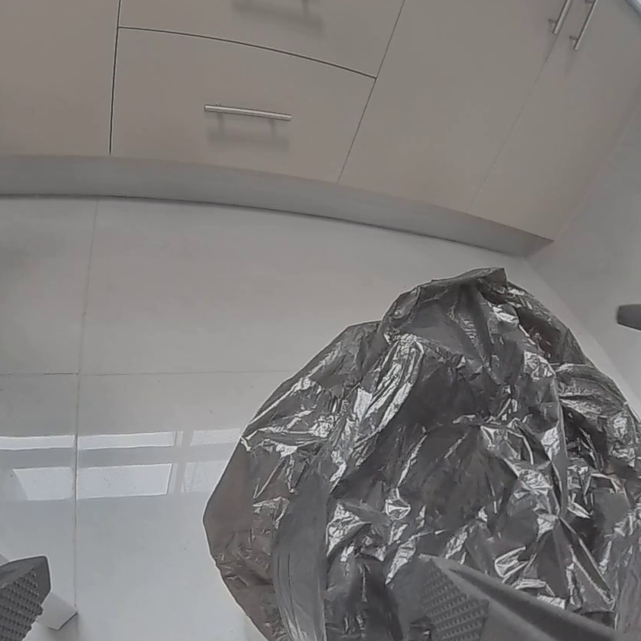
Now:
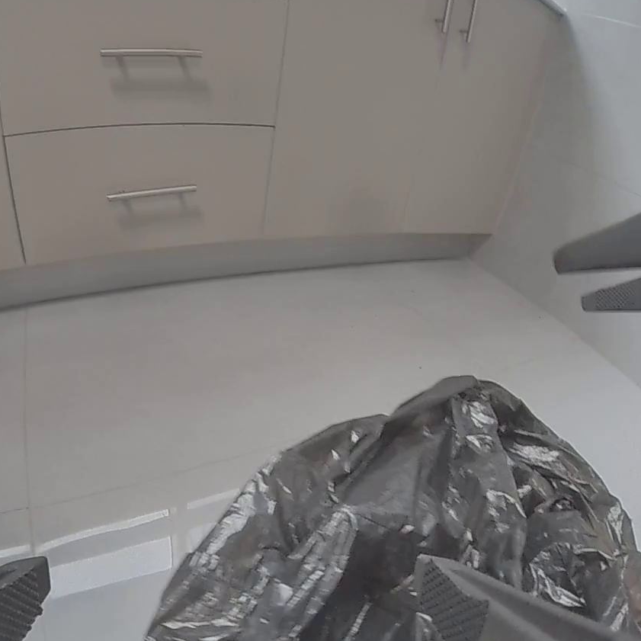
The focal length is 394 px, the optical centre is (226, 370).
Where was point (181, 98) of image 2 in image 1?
[294, 31]
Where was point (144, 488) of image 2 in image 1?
[190, 378]
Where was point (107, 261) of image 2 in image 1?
[186, 171]
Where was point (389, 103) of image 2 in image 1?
[488, 86]
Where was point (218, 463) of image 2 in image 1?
[261, 372]
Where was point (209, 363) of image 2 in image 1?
[267, 285]
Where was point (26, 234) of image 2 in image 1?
[117, 126]
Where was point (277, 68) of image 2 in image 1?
[391, 25]
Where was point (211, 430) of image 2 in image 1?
[260, 343]
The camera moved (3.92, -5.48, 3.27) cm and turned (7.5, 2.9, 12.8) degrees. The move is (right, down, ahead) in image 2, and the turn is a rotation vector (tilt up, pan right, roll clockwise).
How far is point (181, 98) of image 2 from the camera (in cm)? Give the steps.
Same point in image 1: (294, 31)
Lens distortion: too large to triangulate
Depth ≈ 55.3 cm
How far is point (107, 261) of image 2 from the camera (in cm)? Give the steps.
Same point in image 1: (186, 171)
Lens distortion: too large to triangulate
Depth ≈ 75.1 cm
